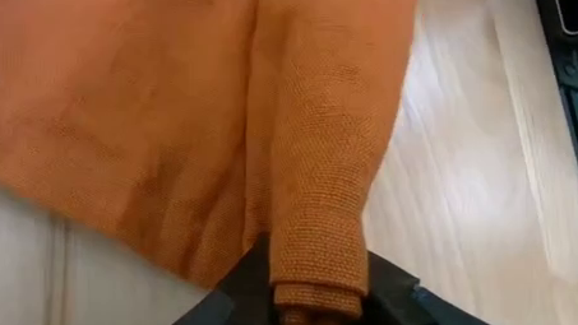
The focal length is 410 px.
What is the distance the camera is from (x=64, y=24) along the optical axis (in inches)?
4.01

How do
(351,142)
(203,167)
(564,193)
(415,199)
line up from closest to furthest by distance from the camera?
(351,142)
(203,167)
(415,199)
(564,193)

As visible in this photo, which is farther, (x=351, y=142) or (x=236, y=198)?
(x=236, y=198)

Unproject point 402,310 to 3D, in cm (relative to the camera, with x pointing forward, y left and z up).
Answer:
(6.5, -1.8, -2.3)

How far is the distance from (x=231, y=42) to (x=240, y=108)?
22 mm

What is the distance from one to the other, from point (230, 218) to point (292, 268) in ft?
0.126

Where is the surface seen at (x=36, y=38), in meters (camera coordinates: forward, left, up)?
(0.098, 0.061, 0.030)

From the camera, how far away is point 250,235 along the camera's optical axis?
0.339 feet

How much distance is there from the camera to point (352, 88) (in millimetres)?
95

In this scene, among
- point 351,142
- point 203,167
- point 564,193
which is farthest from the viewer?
point 564,193

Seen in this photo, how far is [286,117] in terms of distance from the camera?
94 millimetres

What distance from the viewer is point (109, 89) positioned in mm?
103

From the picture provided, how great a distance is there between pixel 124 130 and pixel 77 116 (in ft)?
0.037

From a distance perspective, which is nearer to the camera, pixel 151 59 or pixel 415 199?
pixel 151 59

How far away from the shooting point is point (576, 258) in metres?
0.189

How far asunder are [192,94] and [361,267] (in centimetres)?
6.7

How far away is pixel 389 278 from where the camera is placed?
0.077 m

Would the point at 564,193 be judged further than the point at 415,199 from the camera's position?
Yes

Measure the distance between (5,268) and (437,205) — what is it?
0.439ft

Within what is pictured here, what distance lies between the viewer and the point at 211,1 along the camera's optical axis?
0.415 ft

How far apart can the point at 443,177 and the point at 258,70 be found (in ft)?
0.279

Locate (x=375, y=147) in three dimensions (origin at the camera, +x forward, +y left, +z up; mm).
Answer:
(92, -19, 3)

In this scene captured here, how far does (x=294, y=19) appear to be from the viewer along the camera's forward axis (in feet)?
0.353
